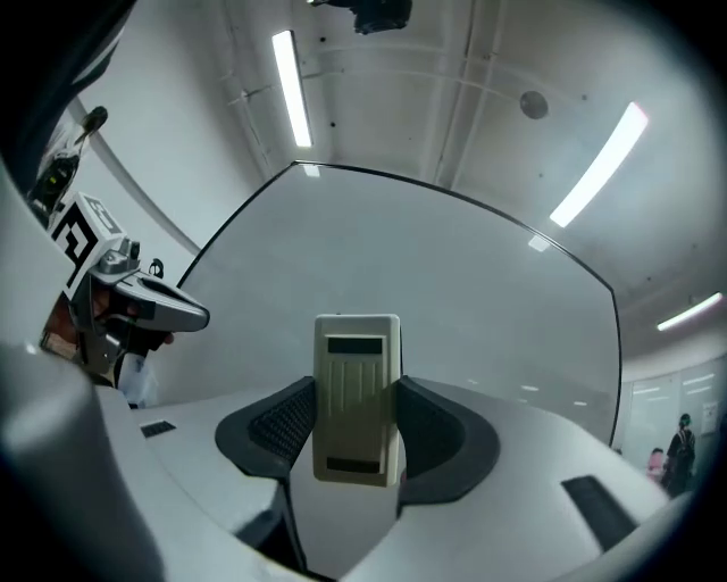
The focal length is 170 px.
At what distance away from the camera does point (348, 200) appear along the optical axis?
38.7 cm

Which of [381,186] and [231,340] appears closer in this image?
[231,340]

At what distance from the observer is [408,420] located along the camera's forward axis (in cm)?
7.4

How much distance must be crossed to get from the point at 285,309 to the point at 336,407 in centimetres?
22.7

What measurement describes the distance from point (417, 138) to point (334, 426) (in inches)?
84.12

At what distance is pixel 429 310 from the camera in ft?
0.866

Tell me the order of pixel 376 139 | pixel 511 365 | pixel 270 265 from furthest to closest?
pixel 376 139, pixel 270 265, pixel 511 365

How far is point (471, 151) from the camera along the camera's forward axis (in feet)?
4.250

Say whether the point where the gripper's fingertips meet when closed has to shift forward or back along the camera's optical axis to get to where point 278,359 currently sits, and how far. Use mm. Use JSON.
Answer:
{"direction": "forward", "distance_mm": 137}

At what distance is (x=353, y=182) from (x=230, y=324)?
445 millimetres

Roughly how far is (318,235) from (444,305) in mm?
277

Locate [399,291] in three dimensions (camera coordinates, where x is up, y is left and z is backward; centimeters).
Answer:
(-0.3, -6.0, -28.1)

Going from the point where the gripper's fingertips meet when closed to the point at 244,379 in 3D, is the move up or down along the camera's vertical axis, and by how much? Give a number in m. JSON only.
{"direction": "down", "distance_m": 0.094}

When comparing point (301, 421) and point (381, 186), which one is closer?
point (301, 421)

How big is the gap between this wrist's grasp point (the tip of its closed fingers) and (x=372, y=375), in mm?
22

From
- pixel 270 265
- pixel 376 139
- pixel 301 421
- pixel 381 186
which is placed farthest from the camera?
pixel 376 139

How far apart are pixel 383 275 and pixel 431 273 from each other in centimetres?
8.6

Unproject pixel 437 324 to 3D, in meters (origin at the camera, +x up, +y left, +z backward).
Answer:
(-0.054, -0.118, -0.254)

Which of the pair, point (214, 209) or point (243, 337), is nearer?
point (243, 337)

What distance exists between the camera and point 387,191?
396 millimetres

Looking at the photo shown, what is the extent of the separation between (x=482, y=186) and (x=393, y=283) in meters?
2.177

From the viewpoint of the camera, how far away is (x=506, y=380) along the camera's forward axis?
0.678 feet

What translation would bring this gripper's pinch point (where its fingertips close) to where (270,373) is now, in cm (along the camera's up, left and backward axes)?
(-7.8, 13.7, -12.8)

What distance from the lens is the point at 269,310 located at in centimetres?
27.8

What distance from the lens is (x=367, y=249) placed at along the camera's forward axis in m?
0.321

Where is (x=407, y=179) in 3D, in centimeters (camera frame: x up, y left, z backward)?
(30.5, -12.2, -41.7)

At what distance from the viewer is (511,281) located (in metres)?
0.276
